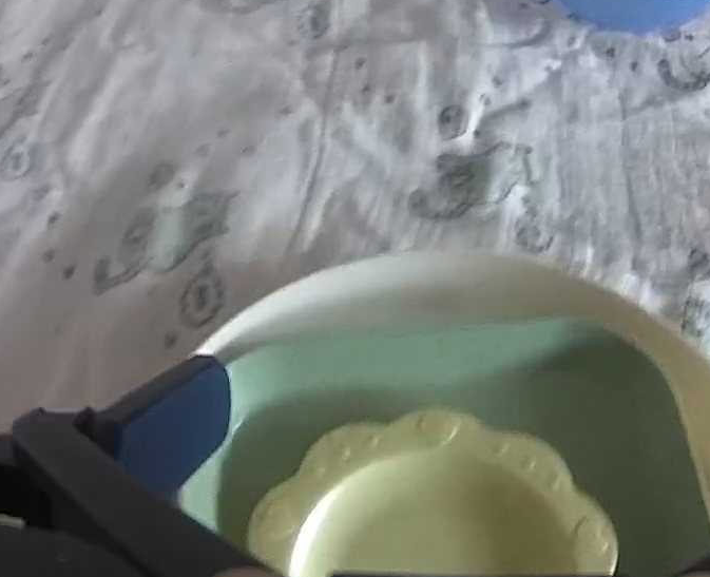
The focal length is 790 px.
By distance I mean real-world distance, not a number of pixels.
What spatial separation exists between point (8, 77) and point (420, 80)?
0.169 meters

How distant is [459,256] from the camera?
0.236 metres

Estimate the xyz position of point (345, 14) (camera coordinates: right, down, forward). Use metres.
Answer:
(-0.006, -0.112, 0.311)

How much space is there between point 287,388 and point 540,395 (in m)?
0.073

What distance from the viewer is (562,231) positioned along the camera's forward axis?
0.263 m

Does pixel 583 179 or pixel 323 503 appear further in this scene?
pixel 583 179

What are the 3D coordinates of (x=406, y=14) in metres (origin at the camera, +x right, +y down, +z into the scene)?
(0.020, -0.113, 0.311)

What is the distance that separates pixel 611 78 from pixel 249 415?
196 millimetres

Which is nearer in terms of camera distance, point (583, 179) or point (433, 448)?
point (433, 448)

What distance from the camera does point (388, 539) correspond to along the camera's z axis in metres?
0.206

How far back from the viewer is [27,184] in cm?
26.8

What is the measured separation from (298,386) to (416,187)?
0.087 metres

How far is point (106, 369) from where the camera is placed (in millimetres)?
234

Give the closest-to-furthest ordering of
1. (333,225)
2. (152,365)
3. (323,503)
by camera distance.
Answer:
(323,503), (152,365), (333,225)

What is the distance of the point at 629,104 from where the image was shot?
0.292 metres

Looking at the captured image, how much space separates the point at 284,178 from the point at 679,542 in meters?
0.172

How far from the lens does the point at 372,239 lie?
259 mm

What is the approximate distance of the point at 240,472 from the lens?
214mm

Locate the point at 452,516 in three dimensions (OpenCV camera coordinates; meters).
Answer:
(0.025, 0.063, 0.209)

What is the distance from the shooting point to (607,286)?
0.230m

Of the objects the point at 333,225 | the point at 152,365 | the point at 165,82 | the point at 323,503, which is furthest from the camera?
the point at 165,82

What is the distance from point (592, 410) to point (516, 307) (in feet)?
0.127

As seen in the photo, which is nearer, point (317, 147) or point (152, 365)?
point (152, 365)
